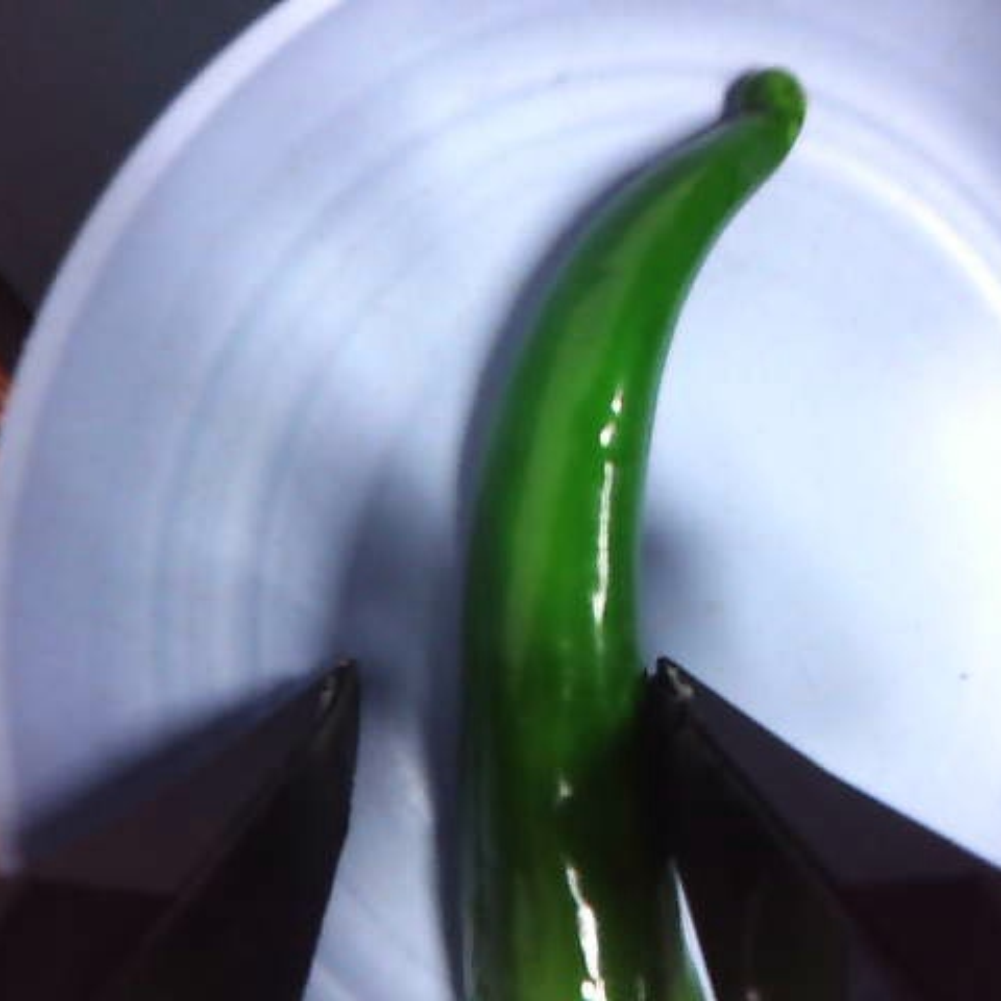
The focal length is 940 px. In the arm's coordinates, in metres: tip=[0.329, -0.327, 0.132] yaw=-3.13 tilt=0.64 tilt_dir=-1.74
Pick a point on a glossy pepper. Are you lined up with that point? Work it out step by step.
Glossy pepper: pixel (570, 916)
Where the gripper would land if lowered straight down: (505, 693)
Offset right in the image ≈ 0.006 m
Offset up in the image ≈ -0.027 m
Image right, in the arm's axes = (cos(yaw), sin(yaw)) = (cos(-3.13), sin(-3.13)) = (-1.000, -0.012)
Image up, in the arm's axes = (-sin(yaw), cos(yaw)) = (0.012, -1.000)
Move = offset right × image right + offset up × image up = 0.006 × (-1.000, -0.012) + (-0.027) × (0.012, -1.000) = (-0.006, 0.027) m
Goal = tip + move = (0.329, -0.327) + (-0.006, 0.027) = (0.323, -0.300) m
Length of the move = √((-0.006)² + 0.027²) = 0.028 m
Lined up (within 0.02 m)? 0.028 ≥ 0.02, so no
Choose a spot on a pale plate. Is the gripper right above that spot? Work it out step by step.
Pale plate: pixel (904, 505)
Where the gripper would land if lowered straight down: (505, 693)
Offset right in the image ≈ 0.079 m
Offset up in the image ≈ 0.037 m
Image right, in the arm's axes = (cos(yaw), sin(yaw)) = (cos(-3.13), sin(-3.13)) = (-1.000, -0.012)
Image up, in the arm's axes = (-sin(yaw), cos(yaw)) = (0.012, -1.000)
Move = offset right × image right + offset up × image up = 0.079 × (-1.000, -0.012) + 0.037 × (0.012, -1.000) = (-0.079, -0.038) m
Goal = tip + move = (0.329, -0.327) + (-0.079, -0.038) = (0.250, -0.365) m
Length of the move = √((-0.079)² + (-0.038)²) = 0.088 m
Lined up (within 0.02 m)? 0.088 ≥ 0.02, so no
